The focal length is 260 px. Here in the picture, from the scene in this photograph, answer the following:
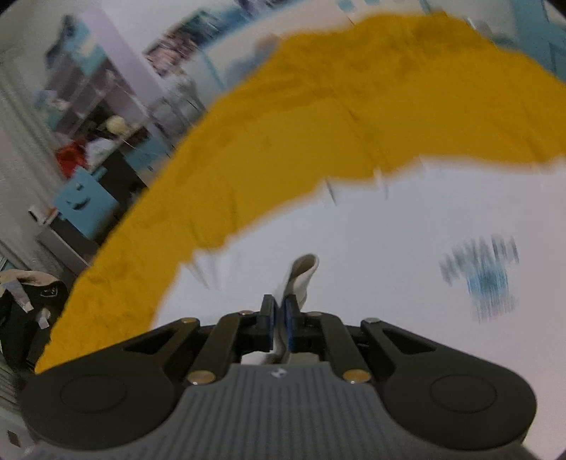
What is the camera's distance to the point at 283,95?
1005 millimetres

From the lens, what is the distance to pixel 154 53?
1614mm

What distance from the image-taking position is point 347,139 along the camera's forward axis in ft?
1.745

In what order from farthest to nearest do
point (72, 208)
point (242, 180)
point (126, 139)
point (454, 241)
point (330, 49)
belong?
1. point (126, 139)
2. point (72, 208)
3. point (330, 49)
4. point (242, 180)
5. point (454, 241)

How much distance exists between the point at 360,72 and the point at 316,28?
93.0 cm

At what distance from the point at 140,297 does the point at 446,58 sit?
3.870ft

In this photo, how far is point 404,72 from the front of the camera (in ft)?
2.189

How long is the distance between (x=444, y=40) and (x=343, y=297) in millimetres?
1296

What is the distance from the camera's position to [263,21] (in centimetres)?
135.9

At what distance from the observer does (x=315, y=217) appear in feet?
1.343

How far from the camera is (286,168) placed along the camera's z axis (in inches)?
22.32

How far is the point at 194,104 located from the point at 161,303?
1.823m

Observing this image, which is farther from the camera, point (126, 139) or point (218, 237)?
point (126, 139)

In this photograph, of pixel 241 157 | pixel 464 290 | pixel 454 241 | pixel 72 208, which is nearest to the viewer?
pixel 464 290

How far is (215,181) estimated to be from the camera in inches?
27.11

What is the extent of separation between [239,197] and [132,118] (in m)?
2.076

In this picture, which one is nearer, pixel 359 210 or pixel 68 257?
pixel 359 210

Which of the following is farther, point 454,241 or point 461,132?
point 461,132

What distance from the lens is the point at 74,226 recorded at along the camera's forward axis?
1.679 metres

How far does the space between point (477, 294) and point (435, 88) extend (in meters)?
0.569

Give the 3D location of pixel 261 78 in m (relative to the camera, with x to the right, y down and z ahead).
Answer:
(-0.096, -0.811, 1.157)

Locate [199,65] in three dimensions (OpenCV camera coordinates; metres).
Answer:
(-0.639, -1.364, 1.687)

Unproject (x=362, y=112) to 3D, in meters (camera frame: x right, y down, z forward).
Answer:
(0.204, -0.315, 0.584)
